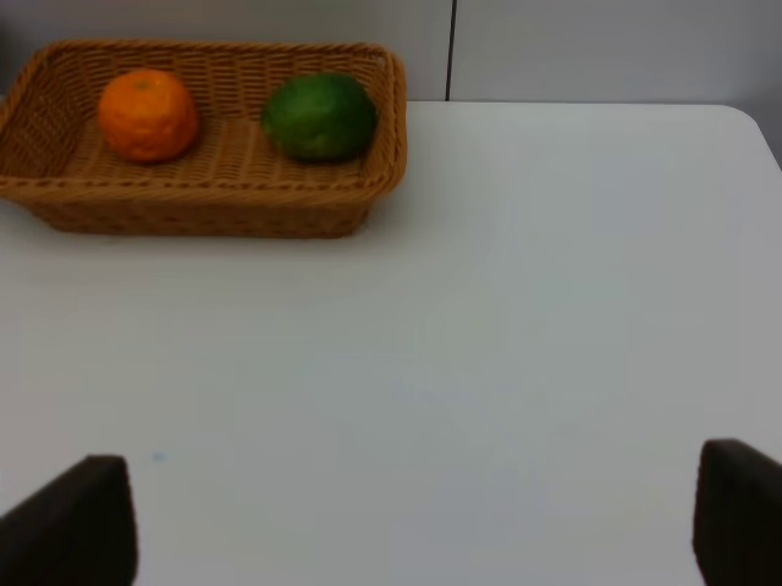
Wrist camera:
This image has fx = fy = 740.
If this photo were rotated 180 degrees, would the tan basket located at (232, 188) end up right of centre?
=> yes
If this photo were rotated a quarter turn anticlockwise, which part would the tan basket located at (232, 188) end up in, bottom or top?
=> bottom
